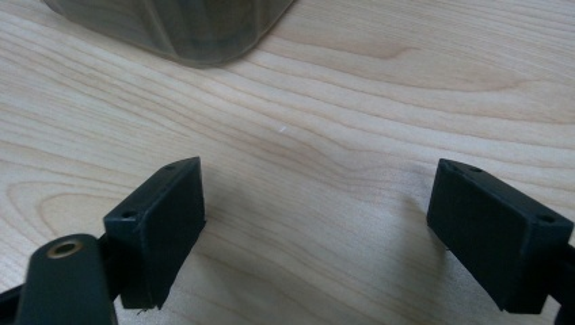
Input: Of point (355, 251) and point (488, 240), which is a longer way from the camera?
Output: point (355, 251)
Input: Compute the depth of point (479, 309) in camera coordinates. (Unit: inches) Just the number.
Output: 3.4
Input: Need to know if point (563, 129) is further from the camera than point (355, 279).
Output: yes
